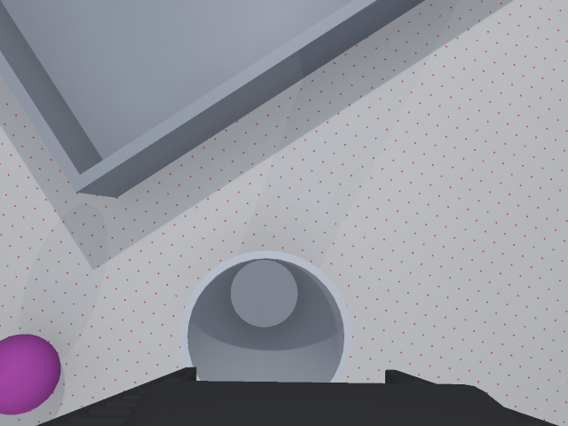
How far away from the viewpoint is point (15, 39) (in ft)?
0.81

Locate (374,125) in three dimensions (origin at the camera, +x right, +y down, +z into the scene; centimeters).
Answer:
(5.5, -5.4, 28.3)

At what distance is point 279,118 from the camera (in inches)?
11.01

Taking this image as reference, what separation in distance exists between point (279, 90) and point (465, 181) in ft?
0.42

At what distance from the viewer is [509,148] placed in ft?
0.94

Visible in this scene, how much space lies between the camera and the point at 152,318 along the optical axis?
274 mm

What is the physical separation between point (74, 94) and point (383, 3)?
0.608 feet

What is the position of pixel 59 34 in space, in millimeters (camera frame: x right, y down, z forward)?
(-137, -109, 270)

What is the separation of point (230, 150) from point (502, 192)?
0.17m

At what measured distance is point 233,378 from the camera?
19.7 cm

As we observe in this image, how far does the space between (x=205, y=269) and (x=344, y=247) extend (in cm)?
8.7

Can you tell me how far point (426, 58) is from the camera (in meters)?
0.28

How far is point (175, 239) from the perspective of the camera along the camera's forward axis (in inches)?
10.85

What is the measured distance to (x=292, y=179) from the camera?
0.28 meters
